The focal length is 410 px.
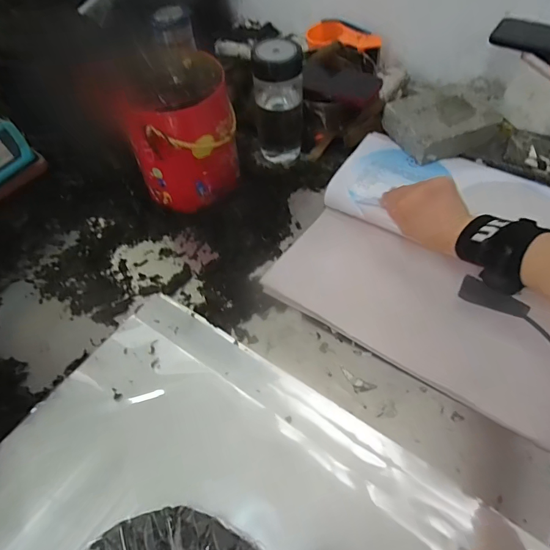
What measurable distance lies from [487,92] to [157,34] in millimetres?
599

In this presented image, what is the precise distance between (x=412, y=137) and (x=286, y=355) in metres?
0.384

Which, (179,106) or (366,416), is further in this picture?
(179,106)

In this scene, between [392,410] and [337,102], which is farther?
[337,102]

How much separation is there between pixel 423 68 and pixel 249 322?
63.5 cm

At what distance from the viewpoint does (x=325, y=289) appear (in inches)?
21.89

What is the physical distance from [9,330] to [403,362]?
1.731 feet

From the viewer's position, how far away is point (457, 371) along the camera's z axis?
1.596 feet

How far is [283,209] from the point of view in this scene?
663 millimetres

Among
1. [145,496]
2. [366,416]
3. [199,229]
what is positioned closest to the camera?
[145,496]

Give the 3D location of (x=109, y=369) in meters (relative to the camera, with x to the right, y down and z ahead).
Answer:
(-0.196, 0.112, 0.483)

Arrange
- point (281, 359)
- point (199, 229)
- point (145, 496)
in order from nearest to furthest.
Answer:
point (145, 496) < point (281, 359) < point (199, 229)

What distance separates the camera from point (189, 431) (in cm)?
44.8

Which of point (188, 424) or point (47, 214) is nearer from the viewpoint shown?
point (188, 424)

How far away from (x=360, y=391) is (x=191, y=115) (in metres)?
0.408

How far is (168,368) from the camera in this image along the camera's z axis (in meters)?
0.481

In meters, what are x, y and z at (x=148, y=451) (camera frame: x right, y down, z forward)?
(-0.138, 0.191, 0.441)

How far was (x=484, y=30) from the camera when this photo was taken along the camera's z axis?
28.31 inches

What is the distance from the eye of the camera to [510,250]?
0.420 metres

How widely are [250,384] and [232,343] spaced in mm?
59

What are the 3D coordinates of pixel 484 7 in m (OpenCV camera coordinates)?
(0.362, -0.462, 0.701)

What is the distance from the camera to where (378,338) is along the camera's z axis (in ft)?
1.730

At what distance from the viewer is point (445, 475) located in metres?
0.425
